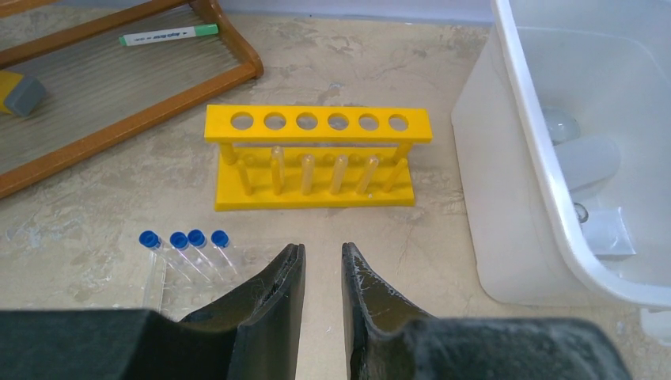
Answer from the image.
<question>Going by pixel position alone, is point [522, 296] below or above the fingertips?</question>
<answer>Below</answer>
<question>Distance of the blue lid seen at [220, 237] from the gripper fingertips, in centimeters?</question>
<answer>17.3</answer>
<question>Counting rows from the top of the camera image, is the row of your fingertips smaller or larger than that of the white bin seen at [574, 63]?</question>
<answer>Larger</answer>
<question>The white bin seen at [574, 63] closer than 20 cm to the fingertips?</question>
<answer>No</answer>
